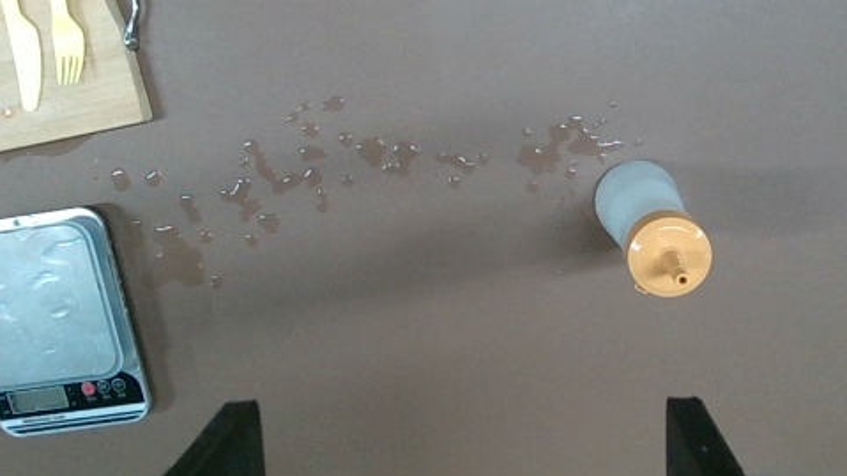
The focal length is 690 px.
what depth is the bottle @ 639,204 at 48.6 cm
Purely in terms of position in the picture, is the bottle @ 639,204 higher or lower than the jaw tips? higher
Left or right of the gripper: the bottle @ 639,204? right
